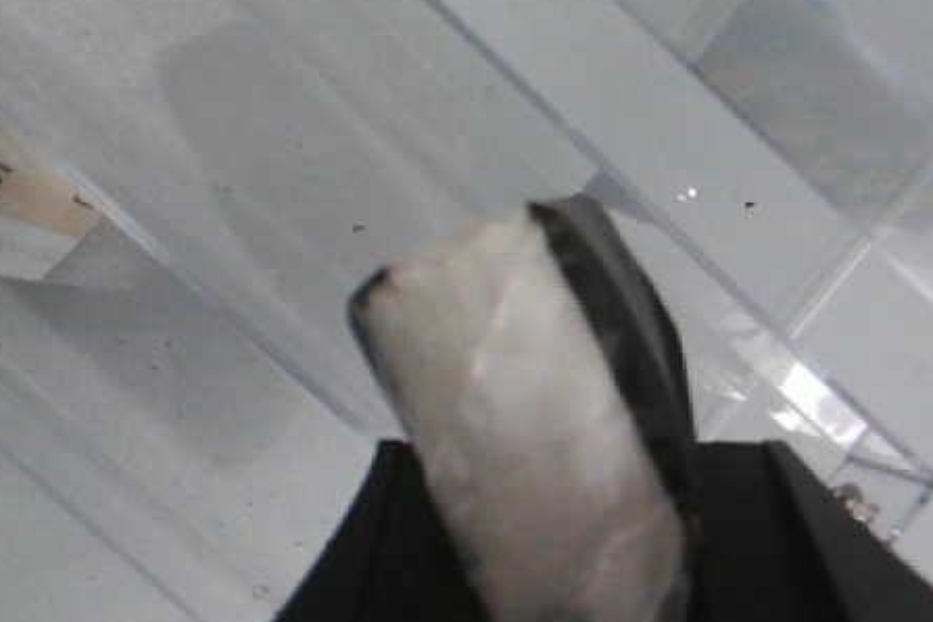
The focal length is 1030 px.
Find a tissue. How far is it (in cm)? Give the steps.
Location: (531, 418)
Edges: (449, 533), (691, 428)
Size in the image = sqrt((691 - 449)^2 + (533 - 428)^2) = 264 px
Real size: about 2.5 cm
Depth = focal length * real size / size in the image = 1030 * 2.5 / 264 = 9.8 cm
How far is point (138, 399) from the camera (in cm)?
23.5
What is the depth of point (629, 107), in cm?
26.5
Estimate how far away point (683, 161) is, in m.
0.266
